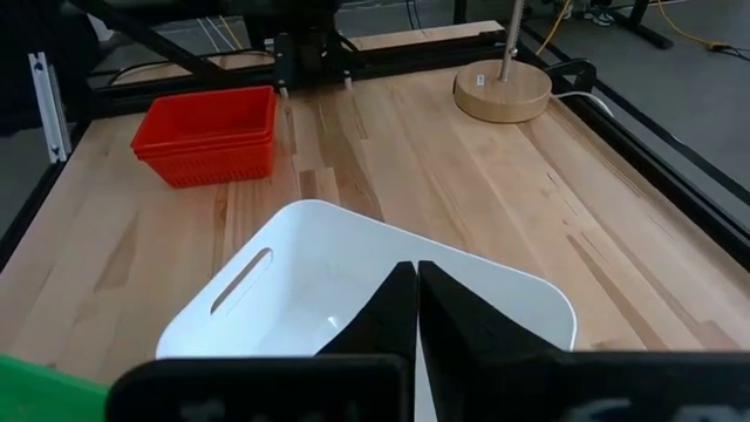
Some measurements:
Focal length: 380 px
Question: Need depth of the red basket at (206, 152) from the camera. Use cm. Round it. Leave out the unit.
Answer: 44

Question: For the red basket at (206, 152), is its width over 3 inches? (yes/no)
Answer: yes

